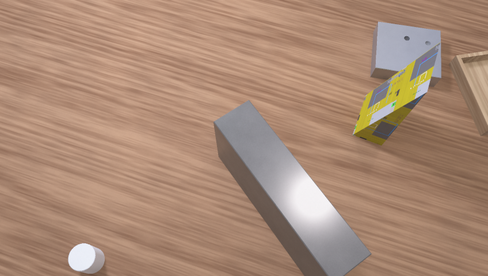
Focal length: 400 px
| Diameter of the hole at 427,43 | 7 mm |
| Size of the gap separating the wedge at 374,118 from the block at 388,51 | 28 mm |
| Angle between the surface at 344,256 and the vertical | 90 deg |
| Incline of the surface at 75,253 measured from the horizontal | 0 deg |
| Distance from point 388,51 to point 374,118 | 114 mm |
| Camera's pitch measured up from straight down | 23 deg |
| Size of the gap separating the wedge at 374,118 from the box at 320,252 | 107 mm |
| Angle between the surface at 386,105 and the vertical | 16 deg |
